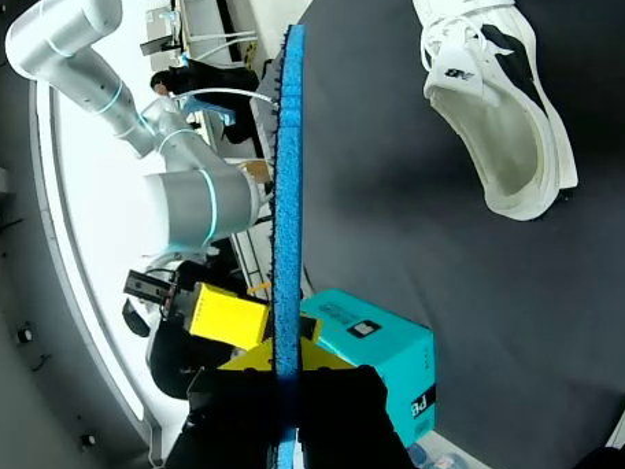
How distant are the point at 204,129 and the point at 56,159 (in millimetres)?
1935

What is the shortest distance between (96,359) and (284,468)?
11.188 feet

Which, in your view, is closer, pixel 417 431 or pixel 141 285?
pixel 141 285

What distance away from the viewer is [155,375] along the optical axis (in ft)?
0.60

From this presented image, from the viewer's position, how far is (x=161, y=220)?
0.32 m

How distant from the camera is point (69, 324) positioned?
2169mm

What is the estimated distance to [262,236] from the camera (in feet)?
11.20

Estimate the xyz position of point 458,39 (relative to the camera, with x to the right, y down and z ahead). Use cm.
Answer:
(13.4, -17.0, 18.9)

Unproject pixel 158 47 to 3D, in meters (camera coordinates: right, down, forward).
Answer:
(-1.637, -2.053, 2.337)

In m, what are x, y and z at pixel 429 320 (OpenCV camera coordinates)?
(0.216, 0.155, 0.483)

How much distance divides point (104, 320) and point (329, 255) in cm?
325.7

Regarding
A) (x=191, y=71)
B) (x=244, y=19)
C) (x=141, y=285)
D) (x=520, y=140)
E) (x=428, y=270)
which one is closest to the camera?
(x=141, y=285)

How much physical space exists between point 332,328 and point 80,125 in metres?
3.58

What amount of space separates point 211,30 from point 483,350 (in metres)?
4.10

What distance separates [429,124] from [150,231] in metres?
0.40

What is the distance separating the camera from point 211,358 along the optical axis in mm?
207

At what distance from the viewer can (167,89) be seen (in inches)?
66.12

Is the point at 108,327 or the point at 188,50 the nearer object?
the point at 188,50

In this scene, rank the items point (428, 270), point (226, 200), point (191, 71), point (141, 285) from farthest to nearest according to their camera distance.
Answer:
point (191, 71) → point (428, 270) → point (226, 200) → point (141, 285)

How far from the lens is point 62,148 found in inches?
91.24

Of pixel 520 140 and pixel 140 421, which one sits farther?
pixel 140 421

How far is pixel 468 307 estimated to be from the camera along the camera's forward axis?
39.1cm

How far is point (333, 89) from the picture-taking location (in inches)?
20.79
